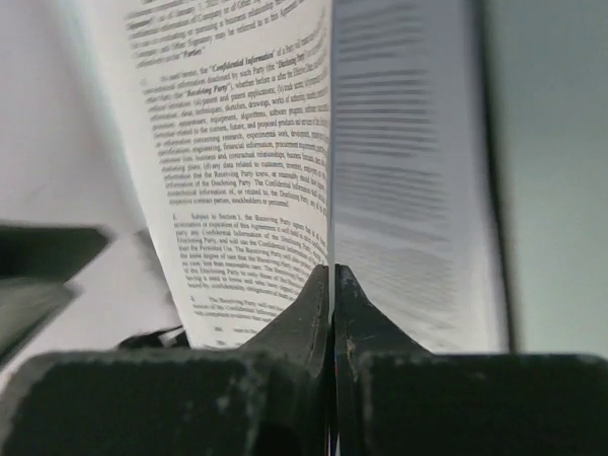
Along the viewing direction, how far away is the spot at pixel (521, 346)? 206mm
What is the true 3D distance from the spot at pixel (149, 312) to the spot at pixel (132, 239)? 151mm
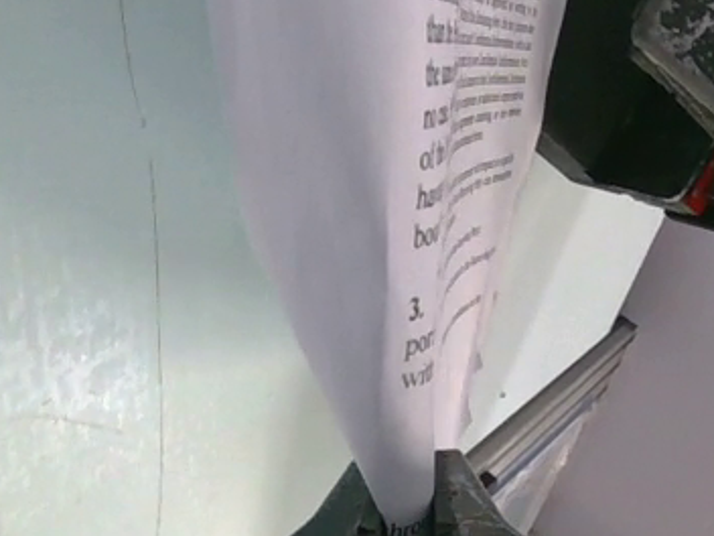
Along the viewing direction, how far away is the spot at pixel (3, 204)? 171mm
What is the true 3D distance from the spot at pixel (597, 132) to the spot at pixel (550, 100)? 23mm
